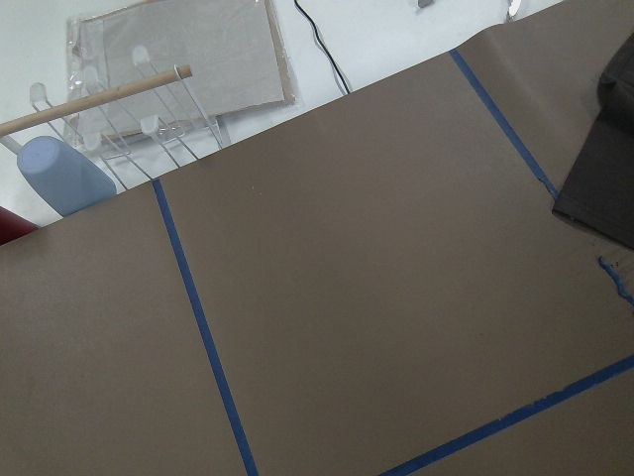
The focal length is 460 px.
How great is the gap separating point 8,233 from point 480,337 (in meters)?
0.58

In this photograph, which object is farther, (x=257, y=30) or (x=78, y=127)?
(x=257, y=30)

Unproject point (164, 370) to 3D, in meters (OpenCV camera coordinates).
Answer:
(-0.160, 0.136, 0.484)

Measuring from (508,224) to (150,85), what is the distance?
0.43 m

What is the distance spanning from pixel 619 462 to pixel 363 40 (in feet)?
2.08

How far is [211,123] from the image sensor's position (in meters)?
0.68

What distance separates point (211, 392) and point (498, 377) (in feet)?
0.94

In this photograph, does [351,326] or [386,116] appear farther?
[386,116]

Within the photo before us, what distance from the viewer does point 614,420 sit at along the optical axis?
16.53 inches

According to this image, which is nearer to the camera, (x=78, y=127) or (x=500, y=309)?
(x=500, y=309)

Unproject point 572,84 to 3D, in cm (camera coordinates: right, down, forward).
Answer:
(30.0, -18.4, 54.2)

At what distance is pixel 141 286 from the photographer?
0.52 metres

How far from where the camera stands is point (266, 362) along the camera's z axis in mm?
475

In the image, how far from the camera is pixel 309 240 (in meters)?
0.51

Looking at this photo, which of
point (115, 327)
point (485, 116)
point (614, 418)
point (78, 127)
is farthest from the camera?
point (78, 127)

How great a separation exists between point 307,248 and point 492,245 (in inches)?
7.80

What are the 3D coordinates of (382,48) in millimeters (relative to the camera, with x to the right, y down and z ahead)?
(101, -299, 715)

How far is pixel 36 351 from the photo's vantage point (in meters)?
0.51

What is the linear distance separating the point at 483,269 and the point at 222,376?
0.962 ft

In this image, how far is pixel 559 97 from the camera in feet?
1.76

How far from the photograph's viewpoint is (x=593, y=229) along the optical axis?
482mm

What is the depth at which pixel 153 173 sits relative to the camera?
25.87 inches

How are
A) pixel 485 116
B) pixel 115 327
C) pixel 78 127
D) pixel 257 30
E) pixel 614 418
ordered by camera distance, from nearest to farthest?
1. pixel 614 418
2. pixel 115 327
3. pixel 485 116
4. pixel 78 127
5. pixel 257 30
